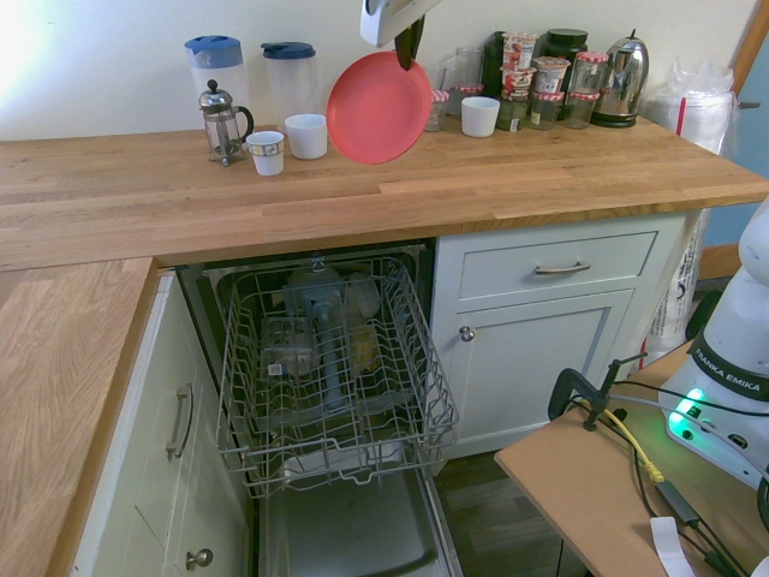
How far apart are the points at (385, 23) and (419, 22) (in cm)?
11.1
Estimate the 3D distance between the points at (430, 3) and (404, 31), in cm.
5.5
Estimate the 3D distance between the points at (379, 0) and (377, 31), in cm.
3.9
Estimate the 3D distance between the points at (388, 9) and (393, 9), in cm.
1.7
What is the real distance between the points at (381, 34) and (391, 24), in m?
0.021
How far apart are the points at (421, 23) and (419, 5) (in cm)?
4.9
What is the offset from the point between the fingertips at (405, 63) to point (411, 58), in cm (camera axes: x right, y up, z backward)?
0.9, 0.0, 1.6
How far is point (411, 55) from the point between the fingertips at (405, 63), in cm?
2.4
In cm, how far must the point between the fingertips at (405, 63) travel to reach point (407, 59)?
2.5
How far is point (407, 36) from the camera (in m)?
0.731
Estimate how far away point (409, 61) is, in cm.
78.5
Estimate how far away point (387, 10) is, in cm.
63.3
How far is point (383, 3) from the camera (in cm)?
62.0
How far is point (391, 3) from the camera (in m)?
0.629
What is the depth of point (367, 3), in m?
0.619
